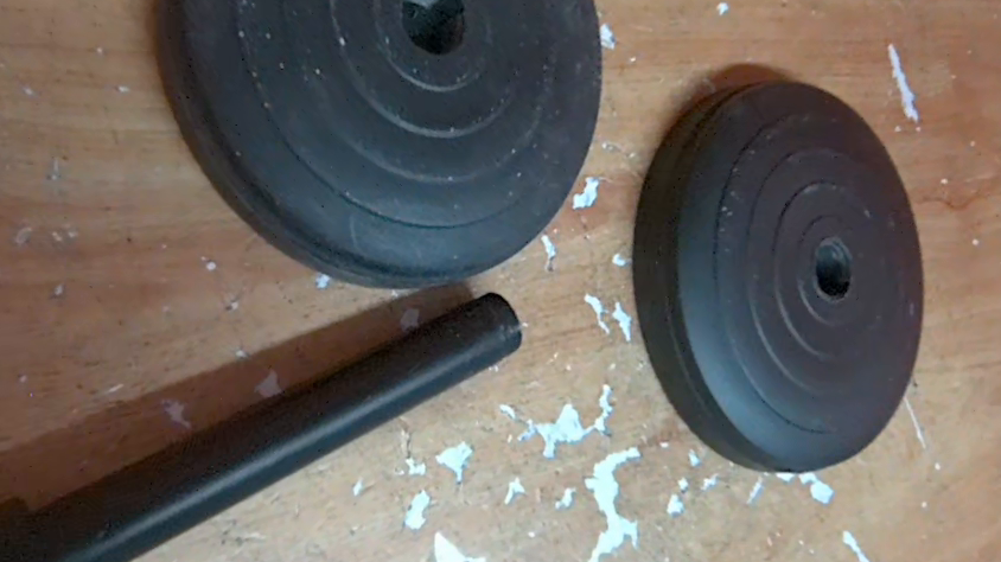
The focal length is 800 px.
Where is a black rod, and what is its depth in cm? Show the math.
Position in the image: (190, 481)
Opposite edges: (65, 545), (511, 307)
Size in the image = √((511 − 65)² + (545 − 307)²) = 506 px
True size ≈ 10.6 cm
Depth = focal length × true size / size in the image = 800 × 10.6 / 506 = 16.8 cm
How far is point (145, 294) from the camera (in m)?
0.171
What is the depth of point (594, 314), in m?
0.225
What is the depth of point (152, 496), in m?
0.152
